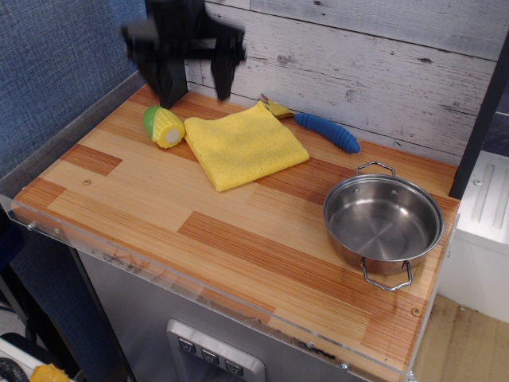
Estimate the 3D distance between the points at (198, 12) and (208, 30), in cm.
1.6
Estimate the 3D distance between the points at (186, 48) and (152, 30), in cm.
3.1
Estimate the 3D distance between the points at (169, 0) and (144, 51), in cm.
7.1
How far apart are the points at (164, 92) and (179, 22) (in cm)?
8.5
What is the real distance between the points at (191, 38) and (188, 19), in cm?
1.8
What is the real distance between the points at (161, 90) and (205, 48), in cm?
5.8
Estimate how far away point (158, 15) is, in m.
0.36
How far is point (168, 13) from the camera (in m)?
0.36
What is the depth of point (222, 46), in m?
0.39
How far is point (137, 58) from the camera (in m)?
0.40
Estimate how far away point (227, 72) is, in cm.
39.6
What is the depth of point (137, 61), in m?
0.40
